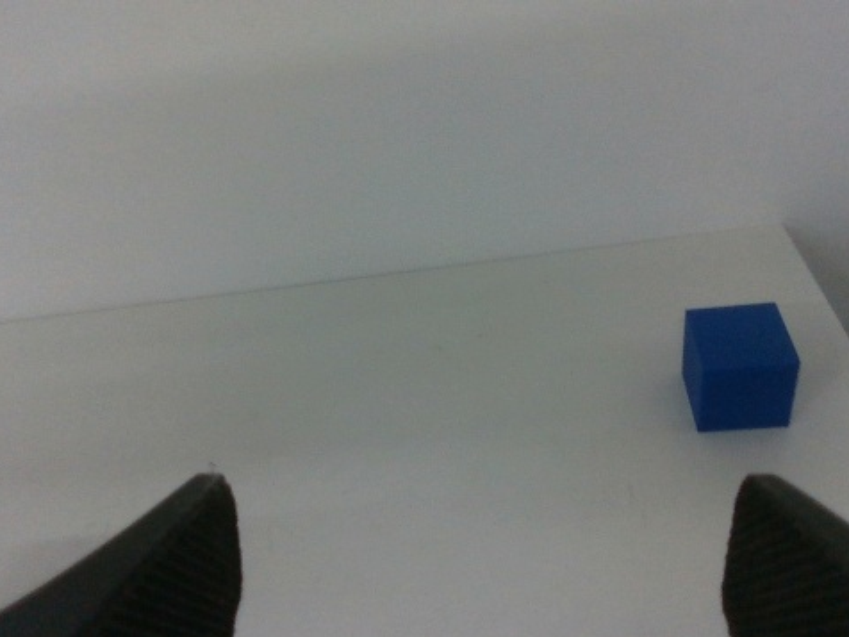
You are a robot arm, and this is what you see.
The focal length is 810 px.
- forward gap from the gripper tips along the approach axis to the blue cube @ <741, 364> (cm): 30.3
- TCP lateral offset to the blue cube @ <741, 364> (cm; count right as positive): +15.5
